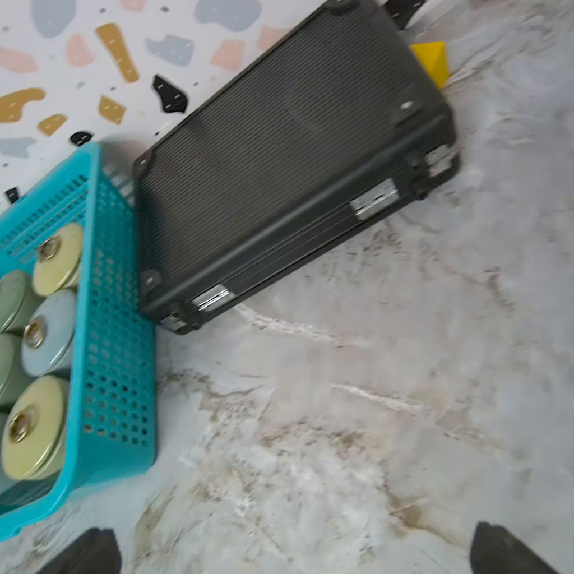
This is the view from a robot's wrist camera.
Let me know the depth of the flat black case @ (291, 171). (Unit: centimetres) 30.2cm
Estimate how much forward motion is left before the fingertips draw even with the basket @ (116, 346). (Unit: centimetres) 23.5cm
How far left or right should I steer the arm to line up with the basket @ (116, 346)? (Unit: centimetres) left by 16.5cm
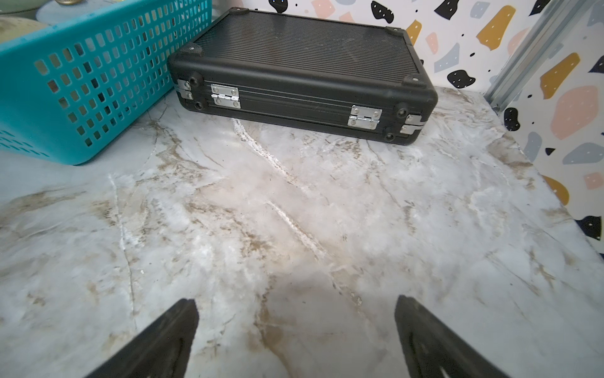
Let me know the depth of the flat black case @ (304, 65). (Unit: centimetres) 23.9cm
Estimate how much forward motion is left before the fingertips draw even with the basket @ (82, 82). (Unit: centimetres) 13.2cm
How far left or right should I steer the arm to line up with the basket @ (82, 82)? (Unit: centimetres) left by 18.3cm
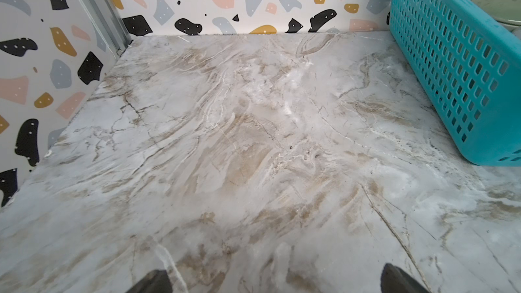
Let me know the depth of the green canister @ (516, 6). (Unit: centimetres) 19.9cm
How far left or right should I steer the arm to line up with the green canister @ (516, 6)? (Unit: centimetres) right by 21.7cm
